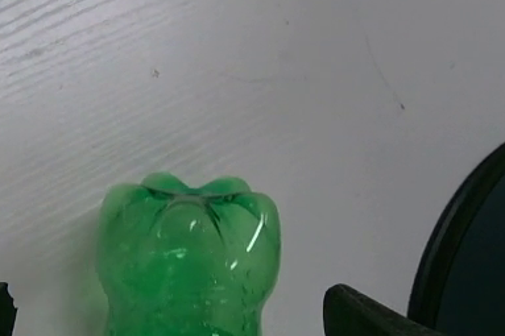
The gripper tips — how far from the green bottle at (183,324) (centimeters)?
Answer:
1.6 centimeters
